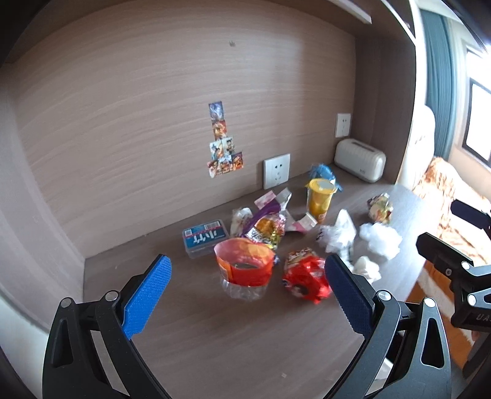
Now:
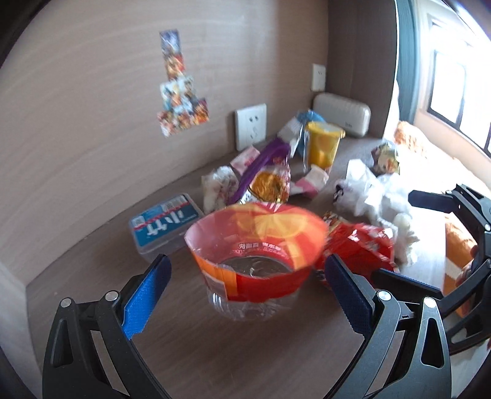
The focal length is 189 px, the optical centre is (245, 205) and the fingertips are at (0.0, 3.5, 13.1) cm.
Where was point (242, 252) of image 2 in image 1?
[242, 260]
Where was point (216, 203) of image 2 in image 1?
[237, 230]
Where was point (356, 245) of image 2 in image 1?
[306, 271]
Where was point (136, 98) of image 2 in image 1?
[191, 151]
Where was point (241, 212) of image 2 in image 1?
[241, 241]
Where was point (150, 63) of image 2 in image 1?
[202, 126]
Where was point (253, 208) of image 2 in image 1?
[246, 240]
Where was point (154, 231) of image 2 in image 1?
[197, 240]
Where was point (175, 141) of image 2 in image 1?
[218, 181]
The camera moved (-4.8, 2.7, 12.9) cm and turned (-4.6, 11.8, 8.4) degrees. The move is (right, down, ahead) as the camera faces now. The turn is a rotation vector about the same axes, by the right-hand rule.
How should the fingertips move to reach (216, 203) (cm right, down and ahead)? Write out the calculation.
Same point in image 1: (237, 230)
Lens distortion: small
With the camera's turn undone = (237, 230) rotated by (4.6, -11.8, -8.4) degrees = (200, 219)
Shift in x = 200 − 216 = -16 px
Pixels from centre = 200 − 245 = -45 px
Depth = (focal length × move right − pixels from centre × move ahead) ÷ shift = (189 × (-4.8) − (-45) × 12.9) ÷ (-16) = (-907.2 − (-580.5)) ÷ (-16) = -326.7 ÷ (-16) = 20.4 cm
Right of the camera = (x − centre x) × depth ÷ focal length = (216 − 245) × 20.4 ÷ 189 = -3.1 cm
Down from the camera = (y − centre y) × depth ÷ focal length = (203 − 205) × 20.4 ÷ 189 = -0.2 cm
Offset = (right, down, depth) − fingertips = (-3.1, -0.2, 20.4) − (0.0, 3.5, 13.1) = (-3.1, -3.7, 7.3) cm
Between the fingers? no
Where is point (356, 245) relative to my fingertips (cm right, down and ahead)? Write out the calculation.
Same point in image 1: (306, 271)
Lens distortion: too large to triangulate
Depth by eye ≈ 13.0 cm
Right of the camera ≈ 8.8 cm
Down from the camera ≈ 3.2 cm
Offset = (right, down, depth) − fingertips = (8.8, 3.2, 13.0) − (0.0, 3.5, 13.1) = (8.8, -0.3, -0.1) cm
Between the fingers? no
